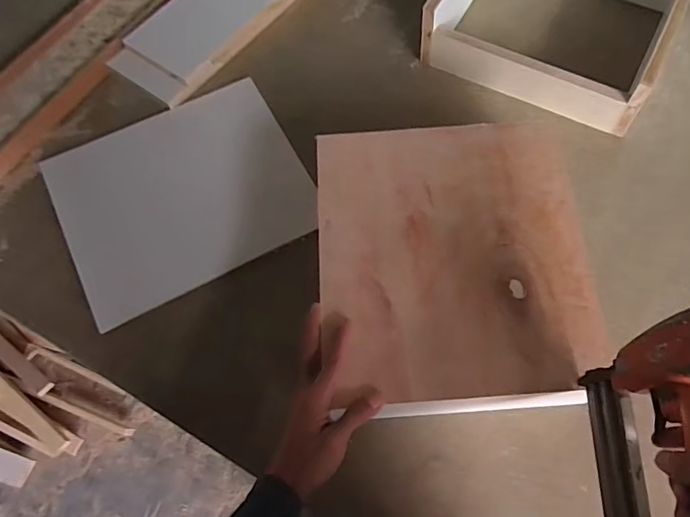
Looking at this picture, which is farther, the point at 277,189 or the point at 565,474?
the point at 277,189

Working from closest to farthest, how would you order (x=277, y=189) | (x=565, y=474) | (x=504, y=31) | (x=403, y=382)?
1. (x=403, y=382)
2. (x=565, y=474)
3. (x=277, y=189)
4. (x=504, y=31)

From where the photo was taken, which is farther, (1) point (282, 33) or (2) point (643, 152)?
(1) point (282, 33)

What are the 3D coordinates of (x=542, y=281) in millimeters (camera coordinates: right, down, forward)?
(220, 27, 532)

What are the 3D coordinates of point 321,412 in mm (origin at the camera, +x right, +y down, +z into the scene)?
(-22, 152, 480)

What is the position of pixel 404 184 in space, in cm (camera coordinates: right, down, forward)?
(7.4, -8.7, 60.0)

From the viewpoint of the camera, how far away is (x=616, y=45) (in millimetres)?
811

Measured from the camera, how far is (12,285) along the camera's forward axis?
695mm

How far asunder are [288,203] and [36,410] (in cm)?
104.4

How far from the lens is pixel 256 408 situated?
616 mm

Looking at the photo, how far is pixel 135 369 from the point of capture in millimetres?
642

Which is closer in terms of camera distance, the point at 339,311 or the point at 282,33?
the point at 339,311

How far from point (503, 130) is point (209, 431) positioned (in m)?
0.52

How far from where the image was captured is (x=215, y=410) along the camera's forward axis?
2.033ft

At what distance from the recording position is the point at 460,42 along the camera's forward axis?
73.8 centimetres

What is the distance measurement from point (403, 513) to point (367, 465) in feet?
0.22

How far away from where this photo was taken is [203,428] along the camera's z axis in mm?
612

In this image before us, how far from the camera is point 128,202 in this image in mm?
737

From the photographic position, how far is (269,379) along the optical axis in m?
0.63

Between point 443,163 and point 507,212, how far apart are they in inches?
3.87

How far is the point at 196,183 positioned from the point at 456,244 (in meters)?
0.41

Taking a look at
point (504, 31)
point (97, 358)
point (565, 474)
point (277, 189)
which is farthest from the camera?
point (504, 31)

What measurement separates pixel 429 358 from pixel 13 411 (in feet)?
4.23
